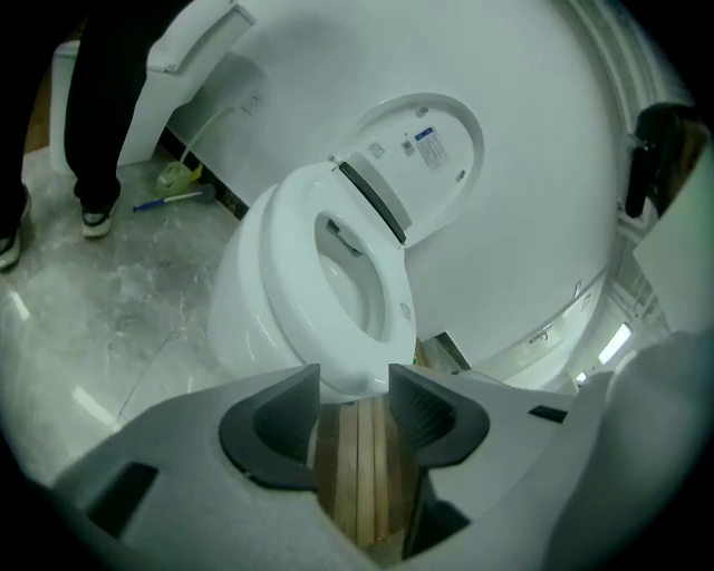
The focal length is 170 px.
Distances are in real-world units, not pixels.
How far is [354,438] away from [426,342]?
88.7 centimetres

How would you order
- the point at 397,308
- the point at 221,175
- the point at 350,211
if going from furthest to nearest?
the point at 221,175 > the point at 350,211 > the point at 397,308

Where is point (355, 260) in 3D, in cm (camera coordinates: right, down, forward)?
(-0.5, -6.1, 46.0)

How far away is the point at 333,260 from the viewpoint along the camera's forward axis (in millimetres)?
489

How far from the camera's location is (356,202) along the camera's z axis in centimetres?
41.7

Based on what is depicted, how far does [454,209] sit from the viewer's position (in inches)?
20.69

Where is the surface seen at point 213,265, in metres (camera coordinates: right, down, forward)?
(-0.488, -0.057, 0.473)

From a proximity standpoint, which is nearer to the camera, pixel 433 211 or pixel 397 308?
pixel 397 308

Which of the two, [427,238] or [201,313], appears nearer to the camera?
[201,313]

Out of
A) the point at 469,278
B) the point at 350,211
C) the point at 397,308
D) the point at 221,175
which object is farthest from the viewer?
the point at 469,278

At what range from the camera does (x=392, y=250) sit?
48.3cm

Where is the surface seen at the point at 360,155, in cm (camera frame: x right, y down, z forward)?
(1.1, -38.0, 43.5)

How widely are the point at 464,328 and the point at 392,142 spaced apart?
48.48 inches

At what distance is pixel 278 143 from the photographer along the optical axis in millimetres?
498

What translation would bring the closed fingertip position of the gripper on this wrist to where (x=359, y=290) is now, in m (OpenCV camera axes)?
(-0.001, -0.033, 0.325)

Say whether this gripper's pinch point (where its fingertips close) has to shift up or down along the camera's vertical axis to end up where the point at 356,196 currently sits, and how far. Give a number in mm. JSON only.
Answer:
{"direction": "up", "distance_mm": 278}

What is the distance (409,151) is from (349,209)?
12.17 inches

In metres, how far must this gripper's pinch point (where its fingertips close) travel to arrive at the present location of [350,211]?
0.37

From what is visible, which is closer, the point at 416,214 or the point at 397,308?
the point at 397,308

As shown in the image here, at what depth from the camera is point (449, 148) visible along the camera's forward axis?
45.9 cm

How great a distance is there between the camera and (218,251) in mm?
512

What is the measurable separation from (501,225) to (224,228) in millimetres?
1271

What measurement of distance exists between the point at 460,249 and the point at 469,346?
0.98 meters

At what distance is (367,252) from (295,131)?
546 millimetres

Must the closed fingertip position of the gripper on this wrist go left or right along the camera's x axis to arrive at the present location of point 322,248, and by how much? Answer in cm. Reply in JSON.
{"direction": "left", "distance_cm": 10.5}

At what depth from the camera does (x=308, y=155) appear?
53.4 centimetres

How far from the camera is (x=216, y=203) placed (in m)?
0.60
